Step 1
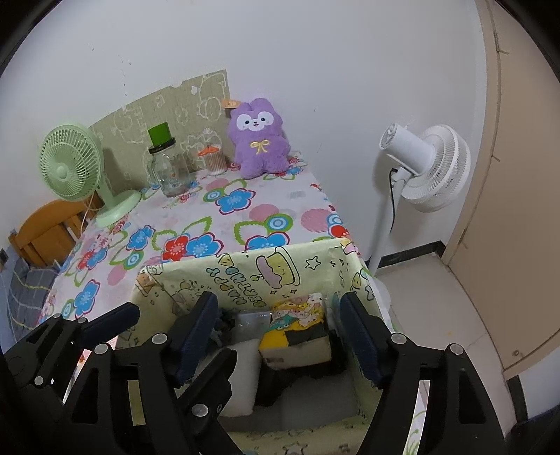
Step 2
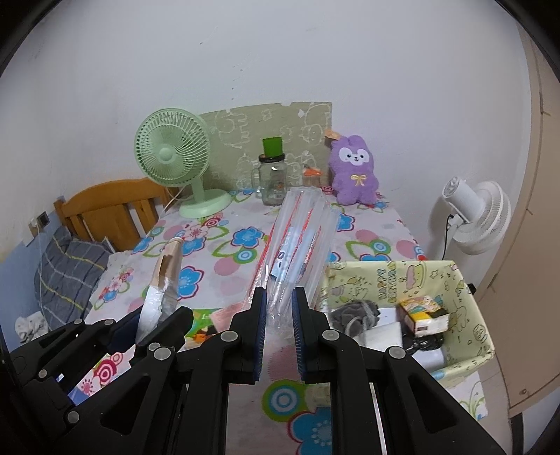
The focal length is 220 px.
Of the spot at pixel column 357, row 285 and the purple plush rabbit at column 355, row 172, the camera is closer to the spot at pixel column 357, row 285.
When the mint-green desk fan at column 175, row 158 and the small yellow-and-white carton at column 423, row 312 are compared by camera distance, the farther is the mint-green desk fan.
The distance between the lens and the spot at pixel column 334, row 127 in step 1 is 57 centimeters.
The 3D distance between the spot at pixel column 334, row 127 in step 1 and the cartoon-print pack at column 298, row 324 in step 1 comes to 60 centimeters.
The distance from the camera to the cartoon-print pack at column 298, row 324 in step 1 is 16 centimeters.
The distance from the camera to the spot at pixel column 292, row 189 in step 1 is 43 centimeters.
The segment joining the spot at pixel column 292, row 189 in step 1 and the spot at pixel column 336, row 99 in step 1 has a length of 35 centimeters.
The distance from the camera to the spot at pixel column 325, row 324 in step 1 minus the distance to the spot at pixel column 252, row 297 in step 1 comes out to -5 centimeters.
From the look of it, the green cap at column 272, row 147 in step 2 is 52 centimeters from the camera.
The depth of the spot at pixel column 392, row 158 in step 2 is 62 centimeters.
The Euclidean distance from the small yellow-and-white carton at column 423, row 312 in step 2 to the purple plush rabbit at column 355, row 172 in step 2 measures 43 centimeters.
